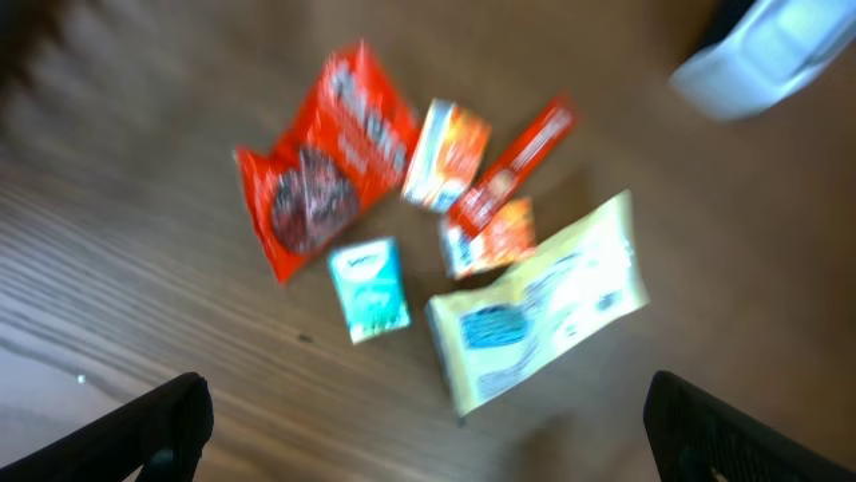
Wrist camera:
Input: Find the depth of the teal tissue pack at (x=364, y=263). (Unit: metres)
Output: Around 0.342 m.
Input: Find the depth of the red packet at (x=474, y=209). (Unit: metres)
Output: Around 0.356 m.
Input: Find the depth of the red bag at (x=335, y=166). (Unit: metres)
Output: Around 0.303 m.
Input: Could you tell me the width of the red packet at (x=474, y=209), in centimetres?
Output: Around 2.8 cm.
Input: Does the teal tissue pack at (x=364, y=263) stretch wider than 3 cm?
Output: Yes.
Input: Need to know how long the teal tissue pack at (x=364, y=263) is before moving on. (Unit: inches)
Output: Around 2.9 in.
